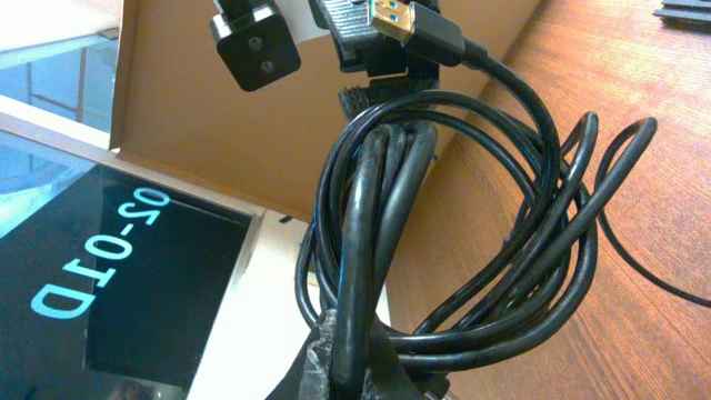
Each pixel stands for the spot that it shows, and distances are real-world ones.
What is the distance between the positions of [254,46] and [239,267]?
2.389ft

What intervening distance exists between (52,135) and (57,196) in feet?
0.707

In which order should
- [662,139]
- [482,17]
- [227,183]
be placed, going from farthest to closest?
[227,183] → [482,17] → [662,139]

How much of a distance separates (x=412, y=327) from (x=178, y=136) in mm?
739

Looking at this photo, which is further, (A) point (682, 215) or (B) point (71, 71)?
(B) point (71, 71)

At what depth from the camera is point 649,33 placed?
47.8 centimetres

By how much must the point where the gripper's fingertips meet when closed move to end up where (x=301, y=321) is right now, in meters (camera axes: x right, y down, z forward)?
(-0.117, 0.227, 0.683)

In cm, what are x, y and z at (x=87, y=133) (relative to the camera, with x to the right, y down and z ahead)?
(-72.6, -18.0, 96.4)

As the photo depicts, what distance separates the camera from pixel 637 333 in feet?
1.195

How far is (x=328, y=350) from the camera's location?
7.0 centimetres

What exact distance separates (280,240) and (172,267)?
26.9 centimetres

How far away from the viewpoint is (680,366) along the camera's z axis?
1.058 ft

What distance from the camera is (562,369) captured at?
0.425m

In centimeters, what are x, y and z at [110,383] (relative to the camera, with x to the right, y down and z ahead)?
(-39.3, 29.3, 57.0)

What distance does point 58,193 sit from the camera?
830 mm

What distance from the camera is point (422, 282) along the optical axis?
2.673 ft

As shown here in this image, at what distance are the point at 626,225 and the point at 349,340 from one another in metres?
0.466

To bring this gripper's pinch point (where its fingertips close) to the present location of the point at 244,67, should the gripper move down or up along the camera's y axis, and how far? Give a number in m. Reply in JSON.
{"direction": "up", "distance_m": 0.113}

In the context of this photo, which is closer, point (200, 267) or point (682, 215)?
point (682, 215)

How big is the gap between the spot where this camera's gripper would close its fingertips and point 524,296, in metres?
0.065

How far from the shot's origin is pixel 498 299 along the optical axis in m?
0.125

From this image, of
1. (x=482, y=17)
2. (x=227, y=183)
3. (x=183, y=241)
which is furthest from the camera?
(x=227, y=183)

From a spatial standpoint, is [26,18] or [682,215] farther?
[26,18]

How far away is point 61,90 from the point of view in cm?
197.8

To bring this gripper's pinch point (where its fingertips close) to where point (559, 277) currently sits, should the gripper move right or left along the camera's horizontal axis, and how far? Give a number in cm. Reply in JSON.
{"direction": "right", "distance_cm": 7.0}

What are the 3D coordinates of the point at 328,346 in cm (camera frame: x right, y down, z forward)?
(-0.6, 2.9, 7.2)

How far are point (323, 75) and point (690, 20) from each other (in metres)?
0.634
